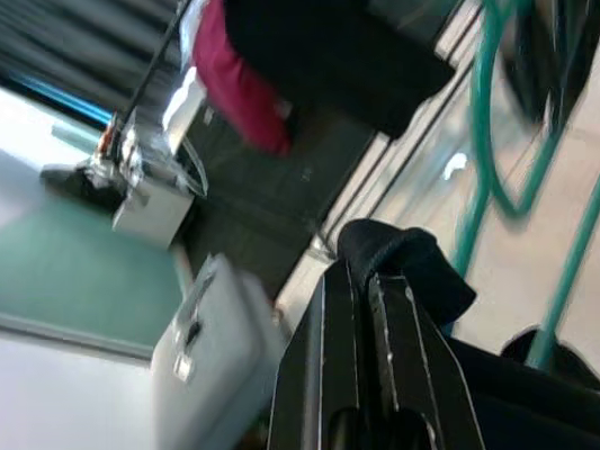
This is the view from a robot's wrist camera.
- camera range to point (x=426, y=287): 0.105 meters.
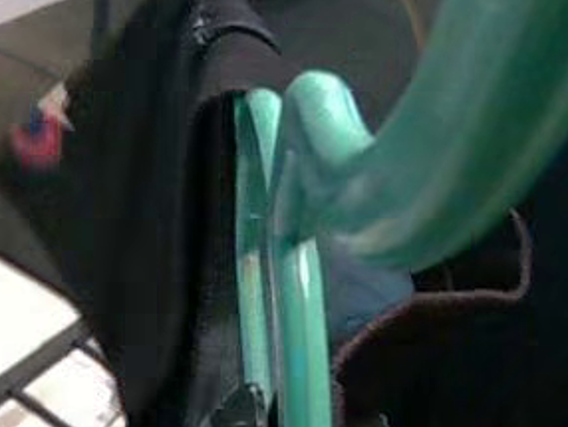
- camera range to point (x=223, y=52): 0.145 meters.
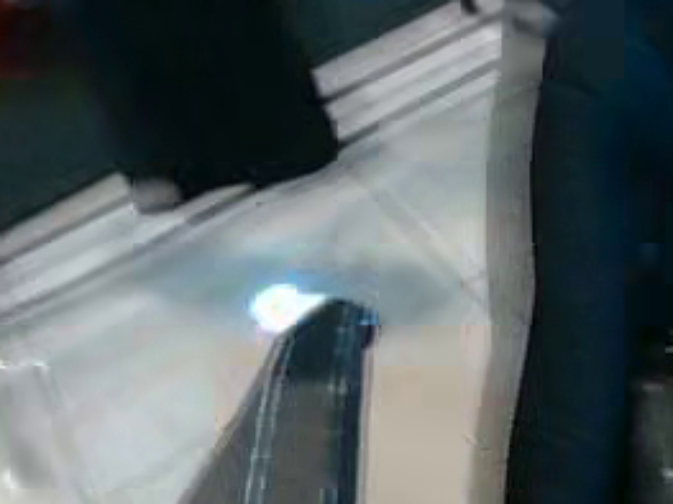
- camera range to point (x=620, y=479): 0.078 meters.
